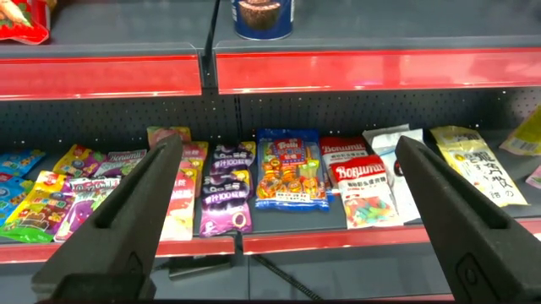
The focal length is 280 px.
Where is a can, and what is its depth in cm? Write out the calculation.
Position in the image: (262, 16)
Endpoints: (233, 19), (292, 19)
Apparent span = 292 - 233 = 59 px
Real span ≈ 6.1 cm
Depth = focal length × real span / apparent span = 280 × 6.1 / 59 = 28.9 cm
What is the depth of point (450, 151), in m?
0.69
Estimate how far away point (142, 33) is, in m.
0.30
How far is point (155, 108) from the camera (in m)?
0.69
